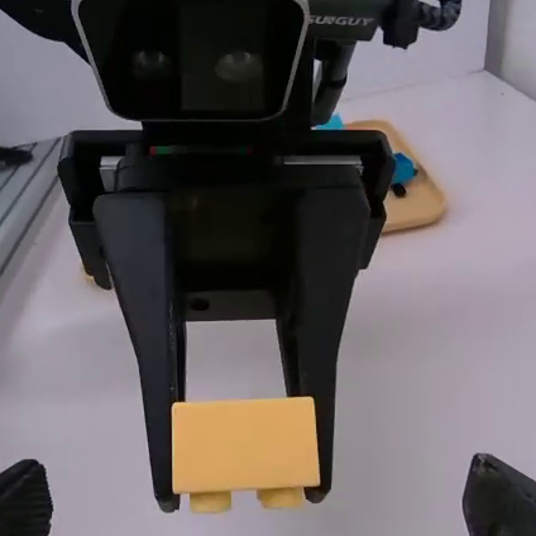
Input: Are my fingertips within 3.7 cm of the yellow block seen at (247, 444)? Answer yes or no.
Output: yes
